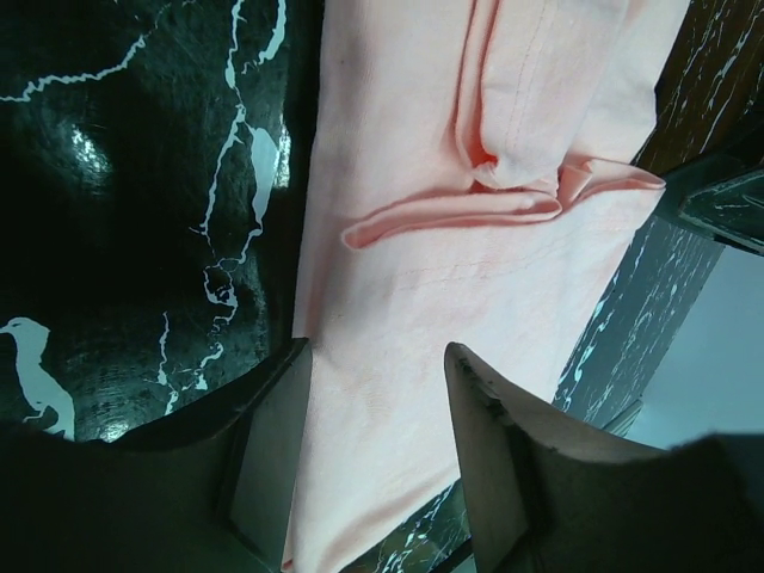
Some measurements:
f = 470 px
The lateral correction needed for the salmon tee near (478, 287) is to the right.
Measured from the camera, the salmon tee near (478, 287) is 19.5cm away.
